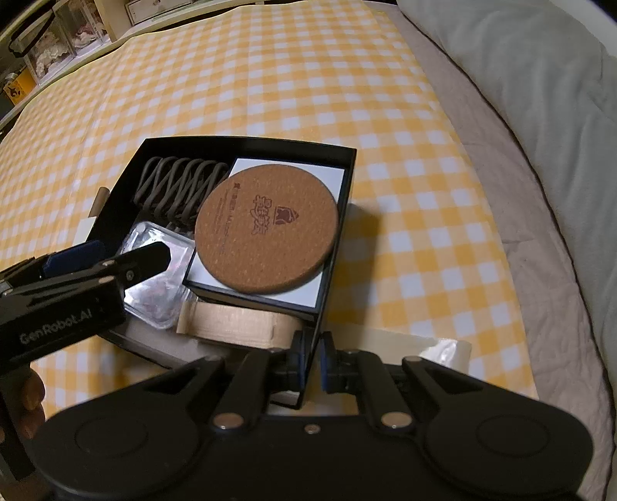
Input: closer one? the point at (296, 361) / the black box at (339, 215)
1) the point at (296, 361) 2) the black box at (339, 215)
Output: 1
Input: How far off is the point at (373, 485) from whoever took this picture?
1) 0.013 m 2) 0.038 m 3) 0.023 m 4) 0.008 m
Output: 2
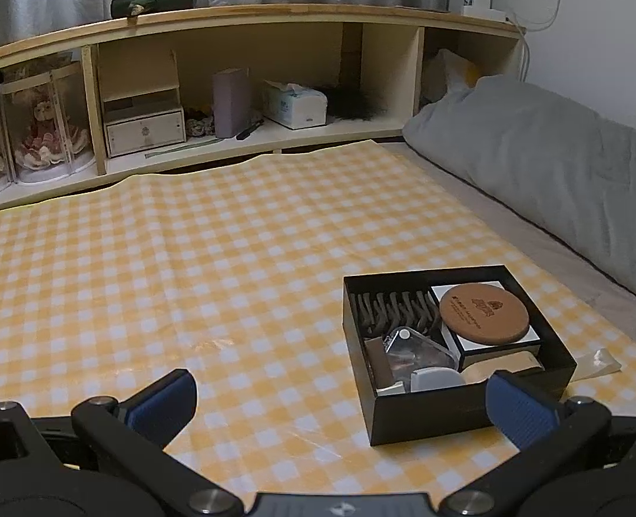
Input: closer one? the point at (364, 368) / the wooden shelf at (283, 47)
1) the point at (364, 368) 2) the wooden shelf at (283, 47)
Output: 1
Input: How far off is the black open box at (466, 416) from whoever took this picture?
1) 0.771 m 2) 0.528 m 3) 0.362 m
Output: 3
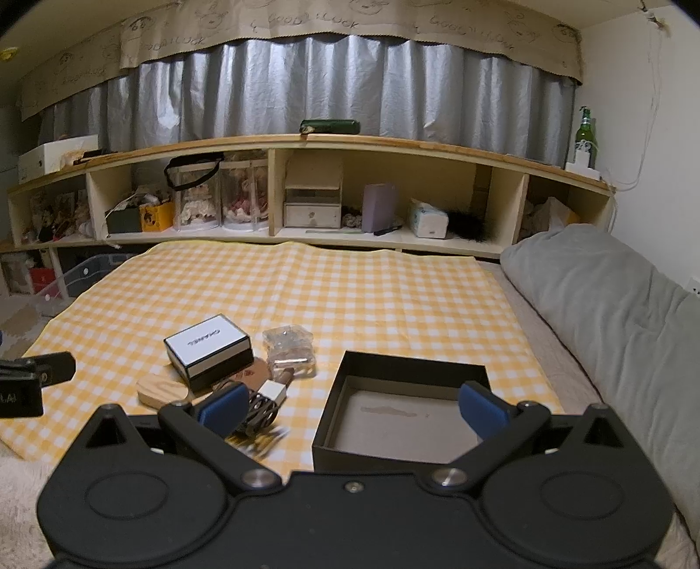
Input: closer one? the point at (345, 252) / the Chanel box at (208, 350)
1) the Chanel box at (208, 350) 2) the point at (345, 252)
Output: 1
Input: How far off is the point at (530, 206) from whoever took this picture?
1) 2.034 m 2) 1.411 m 3) 0.979 m
Output: 3
